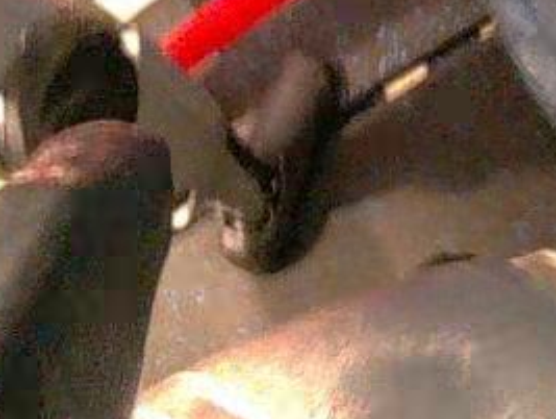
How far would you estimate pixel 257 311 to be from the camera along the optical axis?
2.502ft

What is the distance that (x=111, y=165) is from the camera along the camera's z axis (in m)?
0.085

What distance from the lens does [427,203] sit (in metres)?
0.704

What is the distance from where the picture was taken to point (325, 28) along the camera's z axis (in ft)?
2.405

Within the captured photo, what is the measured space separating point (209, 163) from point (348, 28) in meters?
0.213

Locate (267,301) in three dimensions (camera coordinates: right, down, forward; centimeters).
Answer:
(-0.7, 8.0, 75.8)

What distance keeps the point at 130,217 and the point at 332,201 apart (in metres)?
0.662

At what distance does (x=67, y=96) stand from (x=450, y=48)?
38.9 cm

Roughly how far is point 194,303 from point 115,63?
0.408 metres

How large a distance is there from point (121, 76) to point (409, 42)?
0.334 metres

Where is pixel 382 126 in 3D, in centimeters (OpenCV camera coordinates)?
(9.2, -7.3, 72.9)

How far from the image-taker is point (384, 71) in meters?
0.698

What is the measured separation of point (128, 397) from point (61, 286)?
17mm

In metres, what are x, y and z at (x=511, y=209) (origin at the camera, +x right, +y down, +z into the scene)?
(0.190, 0.000, 0.666)

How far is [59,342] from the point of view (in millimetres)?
71

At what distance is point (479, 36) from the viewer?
2.232ft

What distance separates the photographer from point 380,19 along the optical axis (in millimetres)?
708

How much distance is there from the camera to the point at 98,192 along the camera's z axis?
0.081 meters
